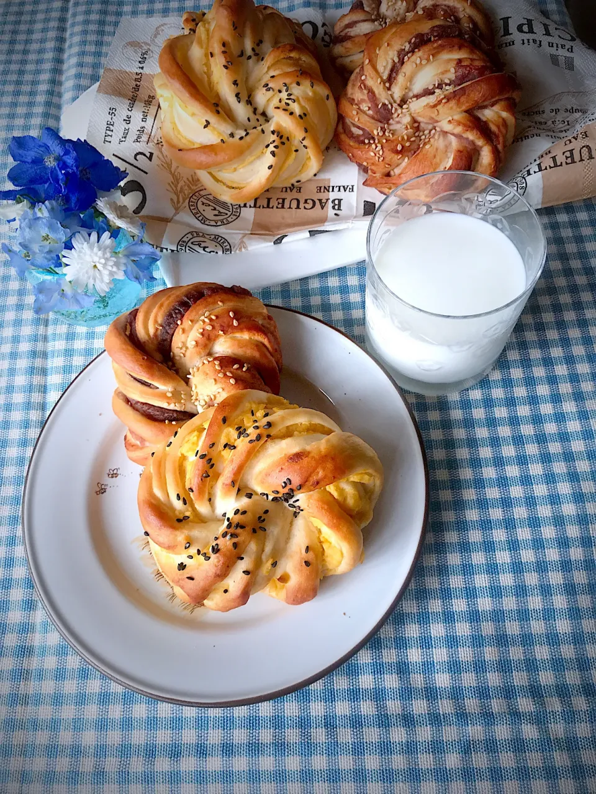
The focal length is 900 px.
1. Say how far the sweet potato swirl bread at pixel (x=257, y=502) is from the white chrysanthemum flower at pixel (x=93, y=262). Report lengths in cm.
14.7 cm
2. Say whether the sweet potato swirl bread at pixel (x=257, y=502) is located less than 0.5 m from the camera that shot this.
yes
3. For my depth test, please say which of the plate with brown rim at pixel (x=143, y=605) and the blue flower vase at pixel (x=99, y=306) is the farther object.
the blue flower vase
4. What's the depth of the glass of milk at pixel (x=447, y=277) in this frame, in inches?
17.2 in
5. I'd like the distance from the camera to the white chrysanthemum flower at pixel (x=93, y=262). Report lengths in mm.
441 mm
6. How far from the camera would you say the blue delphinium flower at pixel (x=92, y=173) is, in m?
0.460 m
